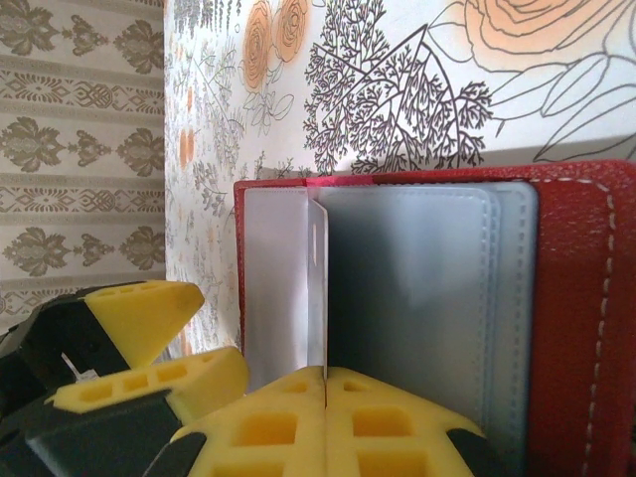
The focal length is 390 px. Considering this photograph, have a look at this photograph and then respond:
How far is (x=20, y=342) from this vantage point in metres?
0.17

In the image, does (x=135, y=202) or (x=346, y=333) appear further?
(x=135, y=202)

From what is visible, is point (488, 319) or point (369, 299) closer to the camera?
point (488, 319)

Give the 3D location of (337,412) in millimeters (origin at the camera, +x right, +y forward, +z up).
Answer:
(3, 69, -31)

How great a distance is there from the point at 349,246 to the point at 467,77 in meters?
0.05

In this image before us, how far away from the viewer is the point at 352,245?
0.345 feet

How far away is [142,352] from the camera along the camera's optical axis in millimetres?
229

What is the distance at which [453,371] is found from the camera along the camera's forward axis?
0.08 m

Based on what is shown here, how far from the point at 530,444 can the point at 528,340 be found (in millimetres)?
18

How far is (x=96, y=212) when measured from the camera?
1.785 feet

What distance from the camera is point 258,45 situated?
0.590ft

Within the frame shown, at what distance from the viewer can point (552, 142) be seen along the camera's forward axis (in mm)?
62

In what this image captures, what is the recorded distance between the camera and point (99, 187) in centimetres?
53.9

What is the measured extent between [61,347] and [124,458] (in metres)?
0.12

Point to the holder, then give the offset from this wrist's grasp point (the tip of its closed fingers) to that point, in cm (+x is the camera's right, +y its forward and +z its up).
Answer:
[586, 319], offset (3.7, -3.8, 2.4)

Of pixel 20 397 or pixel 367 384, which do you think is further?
pixel 20 397

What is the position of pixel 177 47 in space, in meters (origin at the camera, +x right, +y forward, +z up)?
(-0.143, 0.383, 0.190)

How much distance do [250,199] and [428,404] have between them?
11.7 centimetres
